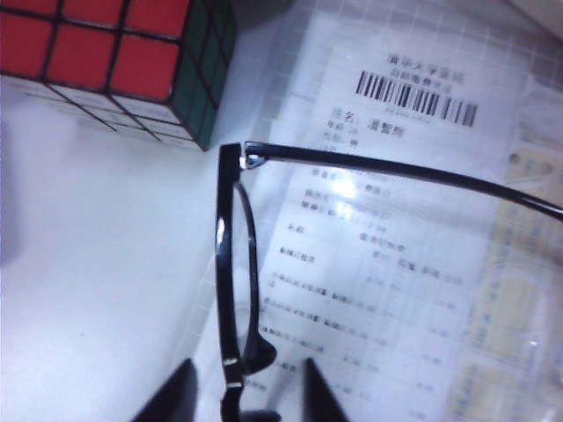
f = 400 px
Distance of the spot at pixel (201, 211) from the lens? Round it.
7 in
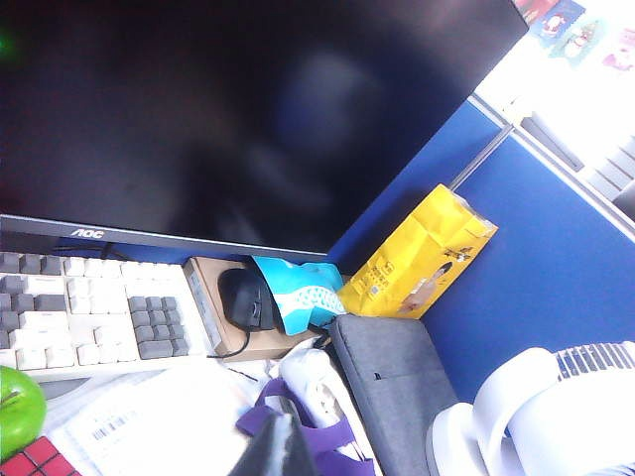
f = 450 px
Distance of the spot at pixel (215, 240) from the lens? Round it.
18 in
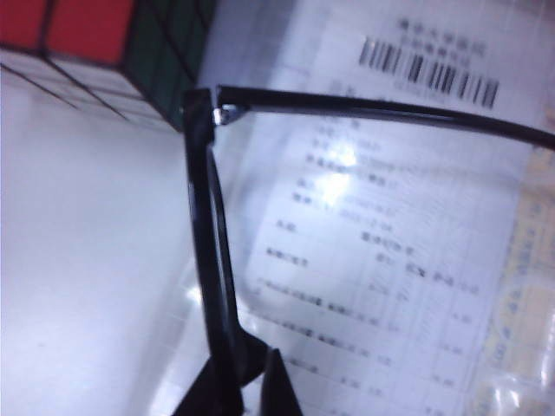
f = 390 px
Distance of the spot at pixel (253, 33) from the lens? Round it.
6 in
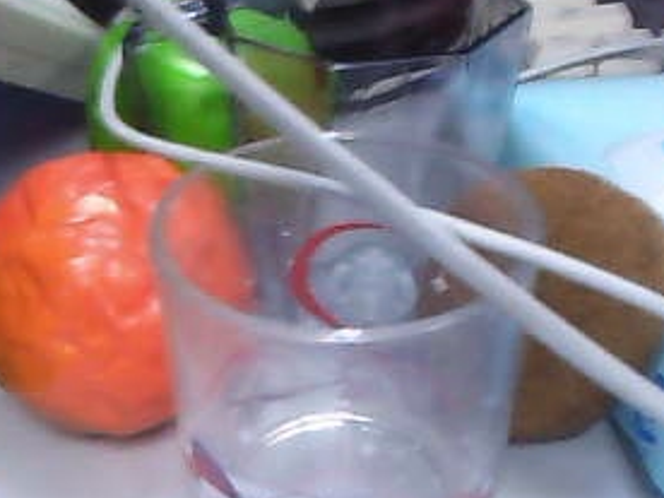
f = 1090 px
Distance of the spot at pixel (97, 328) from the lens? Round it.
11 in
